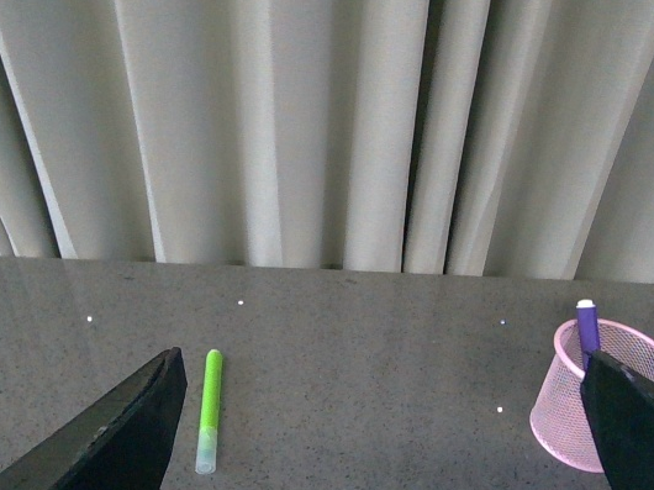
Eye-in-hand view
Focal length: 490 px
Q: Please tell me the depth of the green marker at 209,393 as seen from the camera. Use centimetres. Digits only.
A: 44.3
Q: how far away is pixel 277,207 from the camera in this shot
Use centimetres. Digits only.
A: 61.7
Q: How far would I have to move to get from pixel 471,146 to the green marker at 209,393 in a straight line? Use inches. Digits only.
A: 15.9
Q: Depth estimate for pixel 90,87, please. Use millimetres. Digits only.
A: 576
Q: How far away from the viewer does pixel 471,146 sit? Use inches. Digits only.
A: 23.2
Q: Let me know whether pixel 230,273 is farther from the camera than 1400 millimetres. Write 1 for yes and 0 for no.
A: 0
